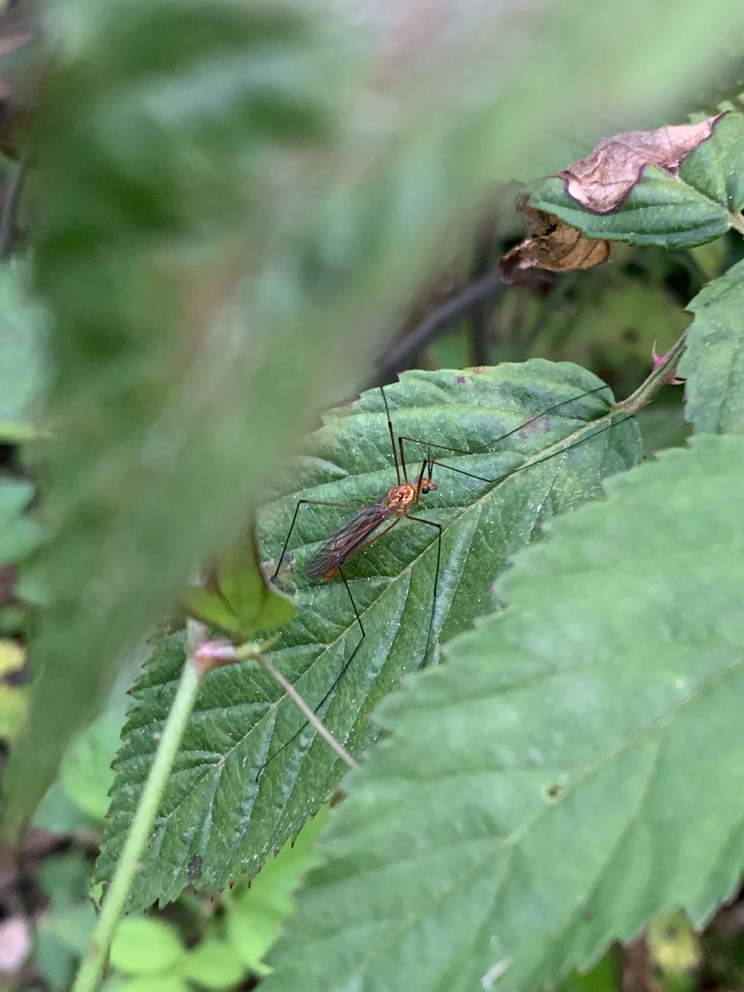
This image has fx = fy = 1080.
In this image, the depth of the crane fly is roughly 12.3 centimetres.
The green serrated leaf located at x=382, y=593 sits 11.7 centimetres from the camera.
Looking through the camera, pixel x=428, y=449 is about 11.9 centimetres away.
